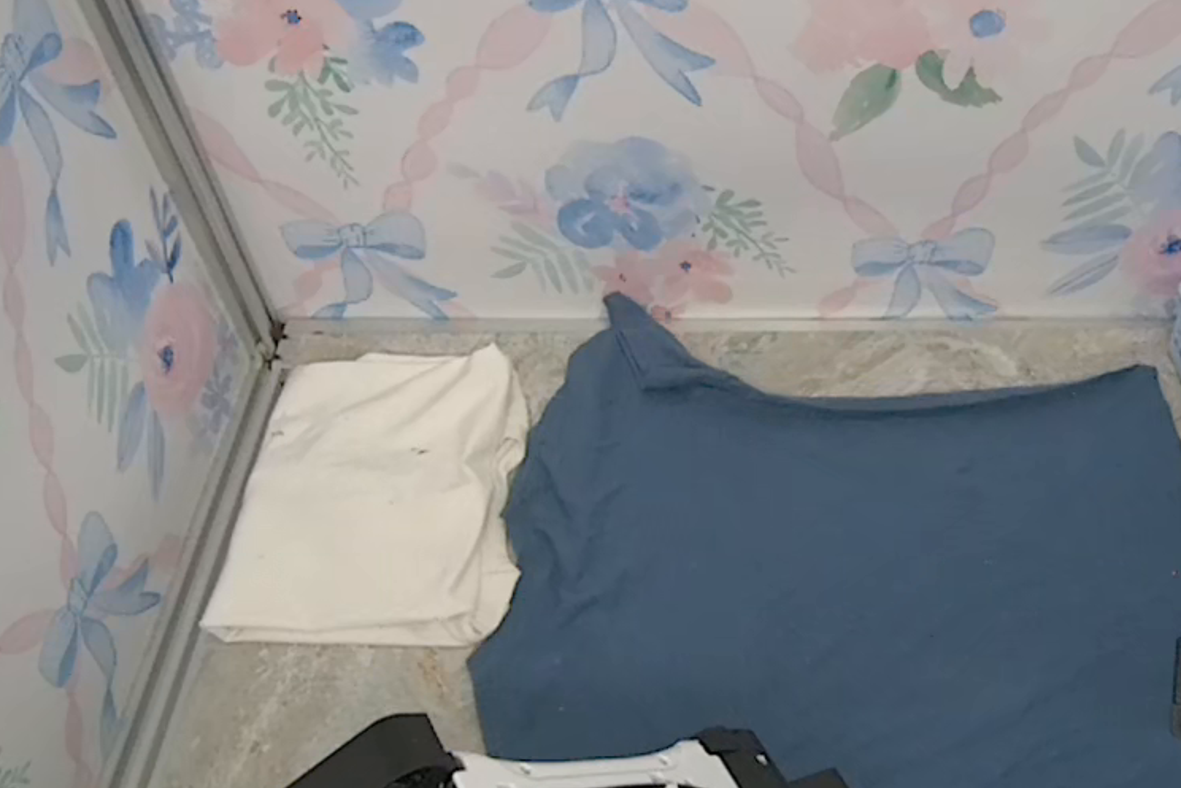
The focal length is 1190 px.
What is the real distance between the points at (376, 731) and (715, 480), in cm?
64.5
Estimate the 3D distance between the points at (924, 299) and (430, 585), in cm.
58.4
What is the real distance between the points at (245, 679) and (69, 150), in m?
0.444
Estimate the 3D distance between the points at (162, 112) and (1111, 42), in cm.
82.7
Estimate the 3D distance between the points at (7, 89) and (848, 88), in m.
0.659
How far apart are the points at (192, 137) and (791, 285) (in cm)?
58.2
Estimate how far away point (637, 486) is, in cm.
111.2
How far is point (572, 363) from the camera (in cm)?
120.2
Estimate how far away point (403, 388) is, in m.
1.155
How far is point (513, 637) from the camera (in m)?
0.996
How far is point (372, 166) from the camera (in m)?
1.112
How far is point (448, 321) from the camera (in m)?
1.260
